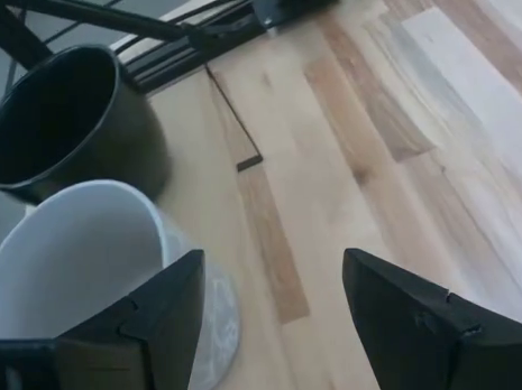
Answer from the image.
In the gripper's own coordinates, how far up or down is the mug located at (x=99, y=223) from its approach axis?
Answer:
down: 0.021 m
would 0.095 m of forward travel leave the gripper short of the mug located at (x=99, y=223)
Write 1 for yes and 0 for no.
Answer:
0
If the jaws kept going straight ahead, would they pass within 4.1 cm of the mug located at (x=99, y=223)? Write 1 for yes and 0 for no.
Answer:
0
